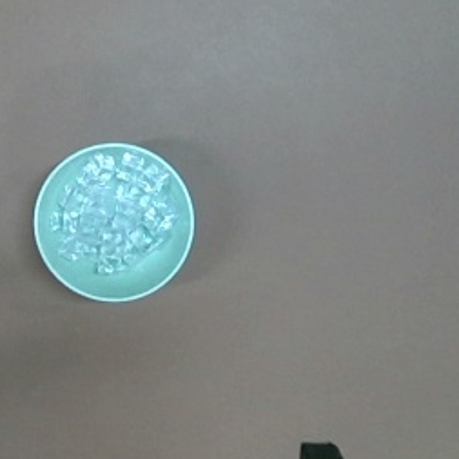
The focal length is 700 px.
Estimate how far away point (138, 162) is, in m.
0.605
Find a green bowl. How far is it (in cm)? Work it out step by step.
Pixel: (162, 263)
Edges: (35, 223), (193, 223)
Apparent span = 193 - 35 = 158 px
Real span ~ 13.4 cm
Distance = focal length * real span / apparent span = 700 * 13.4 / 158 = 59.4 cm
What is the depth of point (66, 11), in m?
0.621
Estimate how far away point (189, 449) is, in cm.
66.5
